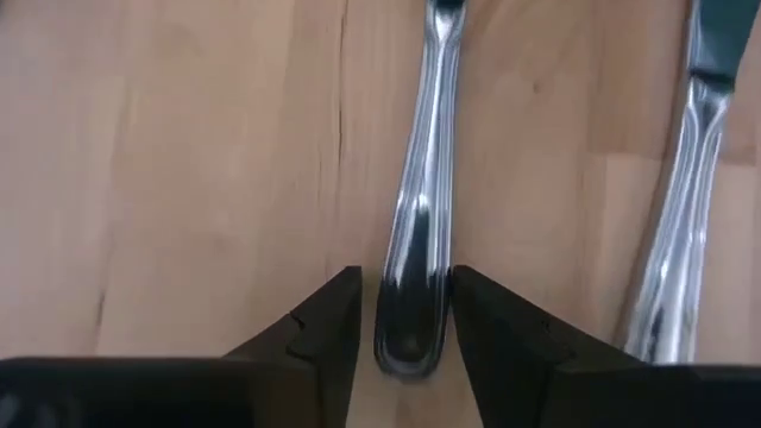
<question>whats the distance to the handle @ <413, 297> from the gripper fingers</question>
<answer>9 millimetres</answer>
